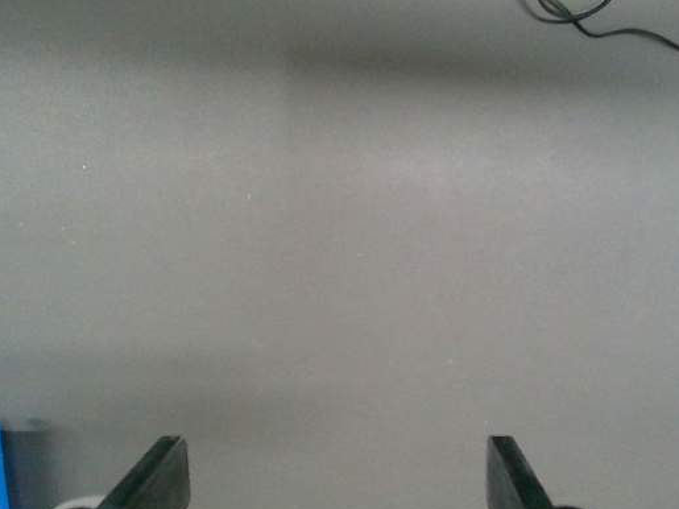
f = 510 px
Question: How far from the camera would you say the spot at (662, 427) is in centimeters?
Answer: The camera is 59 centimetres from the spot at (662, 427).

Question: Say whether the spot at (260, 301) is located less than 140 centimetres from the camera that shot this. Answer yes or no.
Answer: Yes

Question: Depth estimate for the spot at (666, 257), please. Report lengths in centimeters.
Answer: I'd estimate 57 centimetres.

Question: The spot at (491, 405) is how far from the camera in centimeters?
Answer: I'd say 58 centimetres.

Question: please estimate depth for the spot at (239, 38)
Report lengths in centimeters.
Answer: 55 centimetres or so.

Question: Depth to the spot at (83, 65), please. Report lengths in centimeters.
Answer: Depth: 55 centimetres.

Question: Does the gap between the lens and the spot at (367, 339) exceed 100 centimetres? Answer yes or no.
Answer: No

